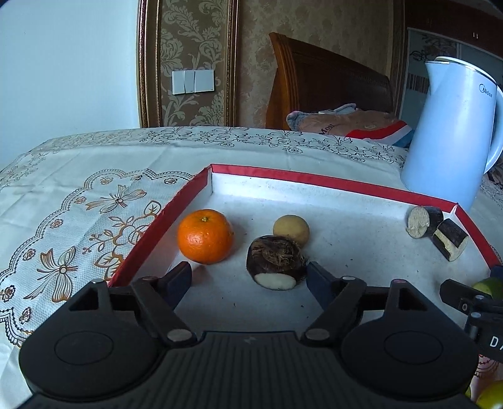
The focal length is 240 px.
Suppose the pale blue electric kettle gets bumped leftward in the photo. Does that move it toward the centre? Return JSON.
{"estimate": "yes"}
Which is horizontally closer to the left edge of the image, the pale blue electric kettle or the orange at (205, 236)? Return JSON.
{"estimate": "the orange"}
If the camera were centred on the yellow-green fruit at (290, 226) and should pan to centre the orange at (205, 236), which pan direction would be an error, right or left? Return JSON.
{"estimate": "right"}
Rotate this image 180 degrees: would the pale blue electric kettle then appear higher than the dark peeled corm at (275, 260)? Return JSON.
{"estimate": "no"}
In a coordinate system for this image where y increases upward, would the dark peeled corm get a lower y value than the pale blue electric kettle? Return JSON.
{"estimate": "yes"}
